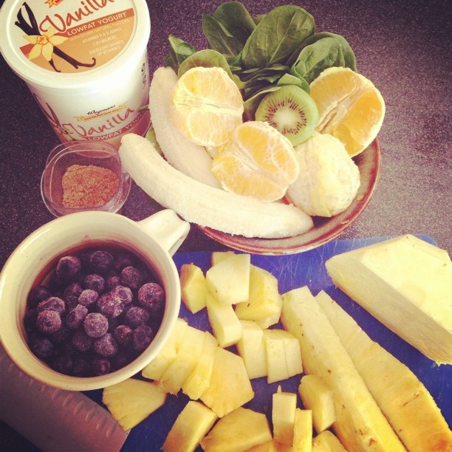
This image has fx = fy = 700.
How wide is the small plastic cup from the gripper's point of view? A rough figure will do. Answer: I'd put it at 65 millimeters.
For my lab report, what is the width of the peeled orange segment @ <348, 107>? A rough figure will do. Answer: 64 millimeters or so.
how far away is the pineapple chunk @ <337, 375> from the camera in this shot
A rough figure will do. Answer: The camera is 507 millimeters from the pineapple chunk @ <337, 375>.
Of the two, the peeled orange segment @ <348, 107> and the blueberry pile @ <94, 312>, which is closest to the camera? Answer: The blueberry pile is closer to the camera.
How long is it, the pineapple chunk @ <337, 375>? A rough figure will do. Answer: It's 134 millimeters long.
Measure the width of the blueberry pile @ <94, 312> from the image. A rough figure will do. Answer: 91 millimeters, roughly.
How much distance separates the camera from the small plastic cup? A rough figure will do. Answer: Depth: 557 millimeters.
